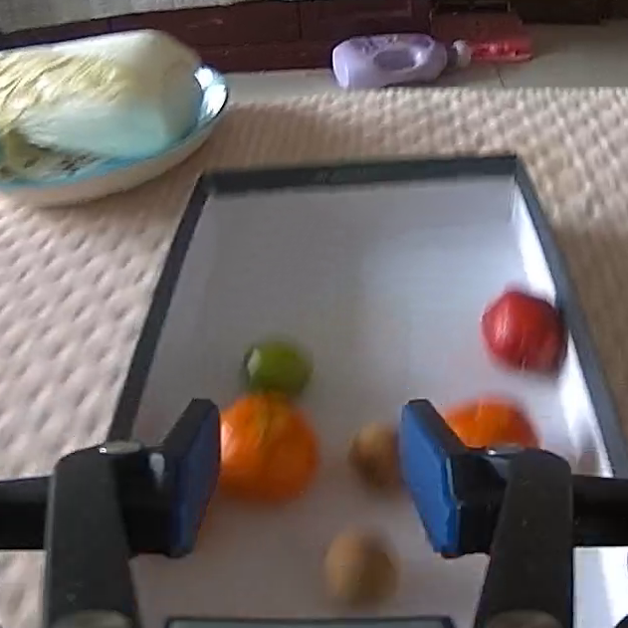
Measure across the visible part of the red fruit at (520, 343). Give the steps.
Physical span: about 3.1 cm
Endpoints: (512, 368), (535, 297)
Span in pixels = sqrt((535 - 512)^2 + (368 - 297)^2) = 75 px
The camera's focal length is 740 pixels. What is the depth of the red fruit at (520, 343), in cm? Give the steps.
Depth = focal length * physical span / span in pixels = 740 * 3.1 / 75 = 30.6 cm
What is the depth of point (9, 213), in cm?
46.7
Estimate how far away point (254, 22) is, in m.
1.772
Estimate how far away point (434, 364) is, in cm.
31.4
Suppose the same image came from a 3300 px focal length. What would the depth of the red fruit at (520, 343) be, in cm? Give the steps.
Depth = focal length * physical span / span in pixels = 3300 * 3.1 / 75 = 136.4 cm
